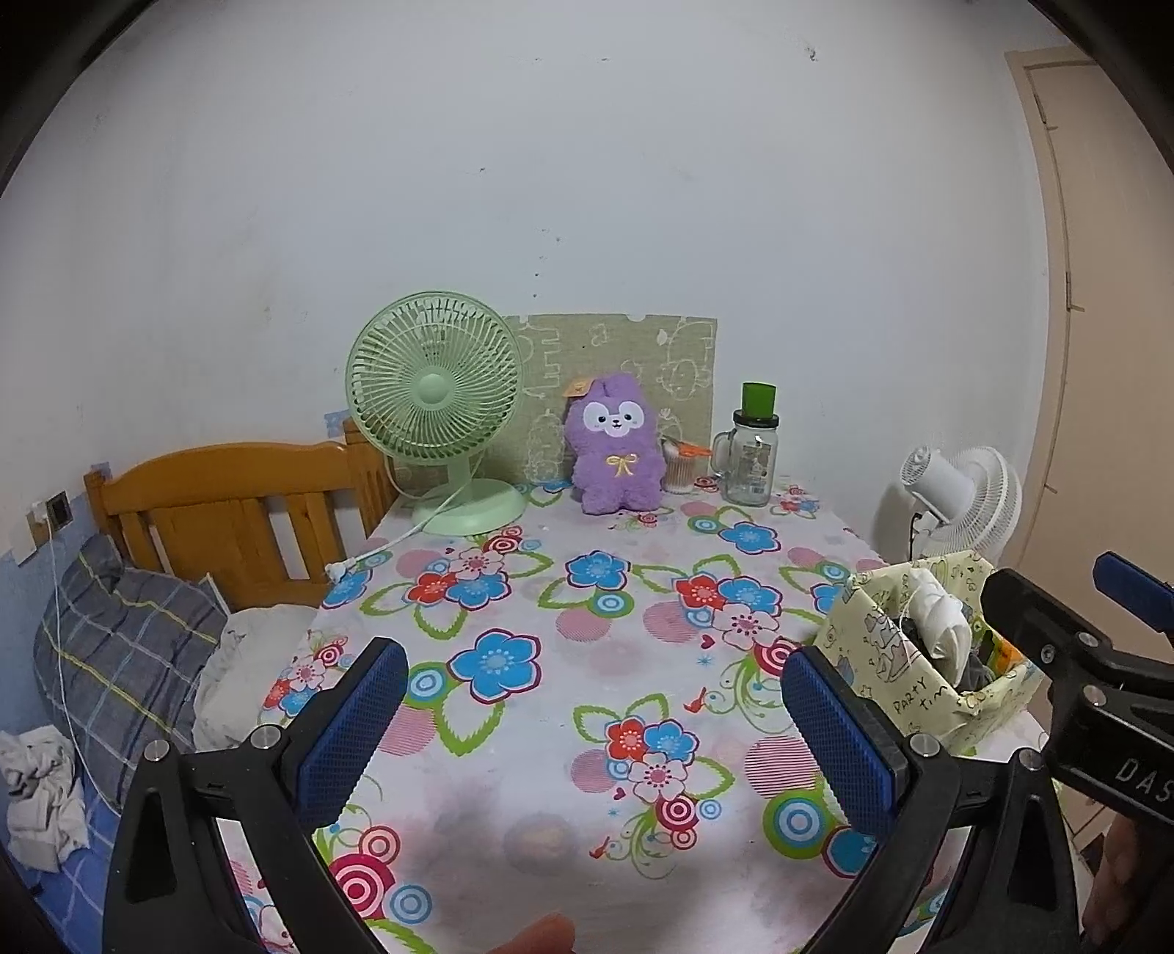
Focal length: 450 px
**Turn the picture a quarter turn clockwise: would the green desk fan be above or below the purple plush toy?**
above

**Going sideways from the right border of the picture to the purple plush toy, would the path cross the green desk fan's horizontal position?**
no

